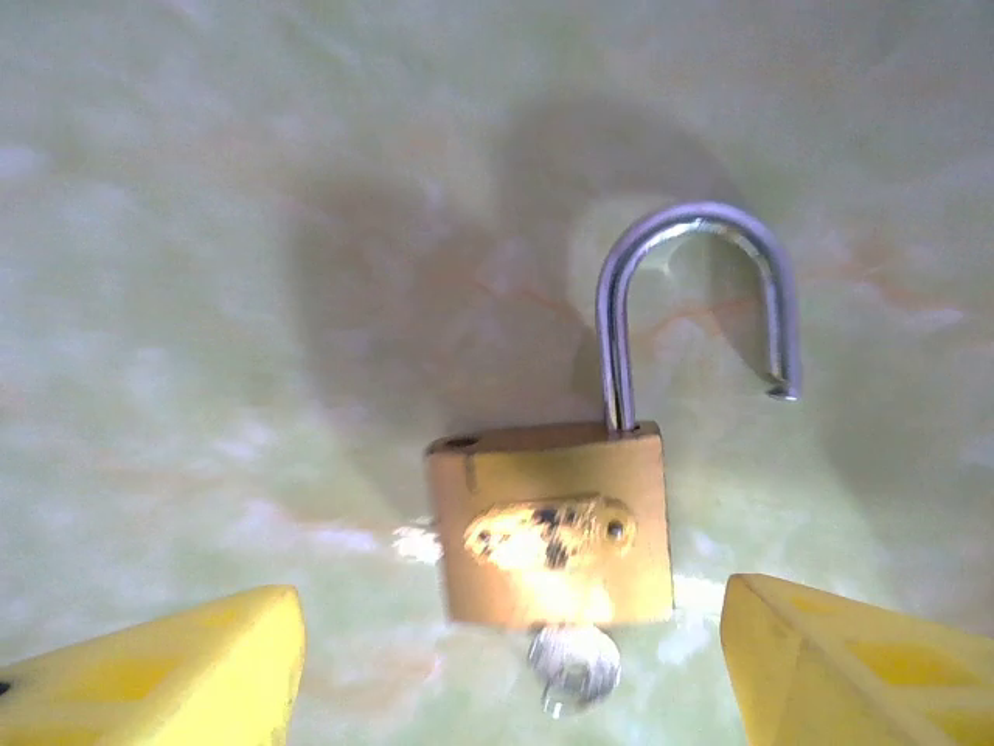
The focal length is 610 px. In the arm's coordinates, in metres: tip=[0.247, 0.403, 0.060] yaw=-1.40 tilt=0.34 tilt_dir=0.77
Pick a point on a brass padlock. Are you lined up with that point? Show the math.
Brass padlock: at (552, 526)
Spot straight below the gripper: (537, 540)
Offset right in the image: about 0.003 m
Offset up in the image: about 0.004 m
Image right, in the arm's axes = (cos(yaw), sin(yaw)) = (cos(-1.40), sin(-1.40)) = (0.170, -0.985)
Image up, in the arm's axes = (-sin(yaw), cos(yaw)) = (0.985, 0.170)
Move = offset right * image right + offset up * image up = 0.003 * (0.170, -0.985) + 0.004 * (0.985, 0.170) = (0.004, -0.002) m
Target = tip + move = (0.247, 0.403) + (0.004, -0.002) = (0.251, 0.401) m
Length of the move = sqrt(0.004^2 + (-0.002)^2) = 0.004 m
Lined up (within 0.02 m)? 0.004 < 0.02, so yes
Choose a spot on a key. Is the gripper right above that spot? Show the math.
Key: at (573, 669)
Spot straight below the gripper: (537, 540)
Offset right in the image: about 0.005 m
Offset up in the image: about -0.041 m
Image right, in the arm's axes = (cos(yaw), sin(yaw)) = (cos(-1.40), sin(-1.40)) = (0.170, -0.985)
Image up, in the arm's axes = (-sin(yaw), cos(yaw)) = (0.985, 0.170)
Move = offset right * image right + offset up * image up = 0.005 * (0.170, -0.985) + (-0.041) * (0.985, 0.170) = (-0.040, -0.012) m
Target = tip + move = (0.247, 0.403) + (-0.040, -0.012) = (0.207, 0.391) m
Length of the move = sqrt((-0.040)^2 + (-0.012)^2) = 0.042 m
Lined up (within 0.02 m)? 0.042 >= 0.02, so no
